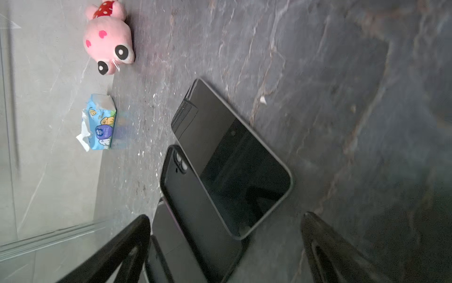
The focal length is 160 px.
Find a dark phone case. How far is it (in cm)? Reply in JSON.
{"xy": [217, 250], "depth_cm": 16.2}
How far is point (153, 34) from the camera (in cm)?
29.6
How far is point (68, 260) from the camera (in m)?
0.654
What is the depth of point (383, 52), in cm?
8.4
